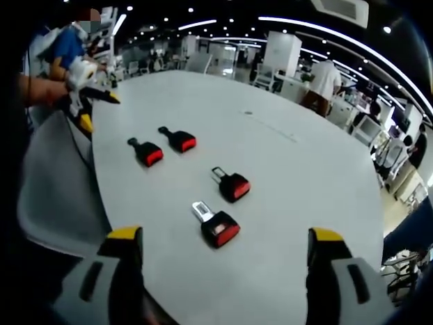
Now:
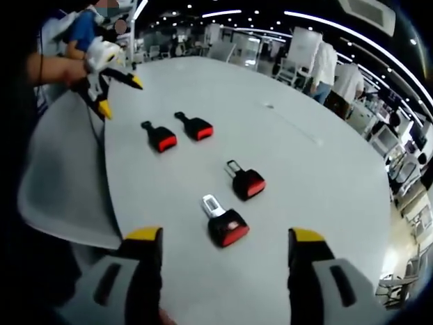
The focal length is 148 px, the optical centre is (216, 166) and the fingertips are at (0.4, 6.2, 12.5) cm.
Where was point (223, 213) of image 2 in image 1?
[213, 216]
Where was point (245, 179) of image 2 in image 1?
[230, 182]
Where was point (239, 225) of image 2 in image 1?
[229, 225]
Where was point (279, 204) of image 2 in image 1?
[266, 203]
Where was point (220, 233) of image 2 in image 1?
[213, 234]
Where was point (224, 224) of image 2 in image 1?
[215, 225]
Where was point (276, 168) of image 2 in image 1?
[260, 169]
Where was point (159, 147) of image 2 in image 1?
[147, 161]
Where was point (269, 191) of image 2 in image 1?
[255, 192]
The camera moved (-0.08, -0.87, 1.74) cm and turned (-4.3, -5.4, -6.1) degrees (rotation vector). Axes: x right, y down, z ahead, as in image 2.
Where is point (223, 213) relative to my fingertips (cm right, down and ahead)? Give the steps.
In image 1: (213, 216)
Lens distortion: small
Corrected for the turn = (213, 216) rotated by (4.3, 5.4, 6.1) degrees = (222, 204)
Parallax in y = 204 - 213 = -9 px, too small to triangulate
Estimated depth: about 21.4 cm
Right of the camera: about 1.0 cm
Down from the camera: about 7.1 cm
From the fingertips = (right, down, depth) - fingertips = (1.0, 7.1, 21.4) - (0.4, 6.2, 12.5) = (0.6, 0.9, 8.9) cm
Would the fingertips close on that exact spot? no
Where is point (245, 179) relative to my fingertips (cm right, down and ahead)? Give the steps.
In image 1: (230, 182)
Lens distortion: small
Corrected for the turn = (230, 182) rotated by (4.3, 5.4, 6.1) degrees = (243, 173)
Parallax in y = 173 - 179 = -6 px, too small to triangulate
Estimated depth: about 25.6 cm
Right of the camera = (x - centre x) * depth / focal length = (245 - 216) * 25.6 / 148 = 5.0 cm
Down from the camera = (y - centre y) * depth / focal length = (179 - 166) * 25.6 / 148 = 2.2 cm
From the fingertips = (right, down, depth) - fingertips = (5.0, 2.2, 25.6) - (0.4, 6.2, 12.5) = (4.6, -4.0, 13.1) cm
Would the fingertips close on that exact spot? no
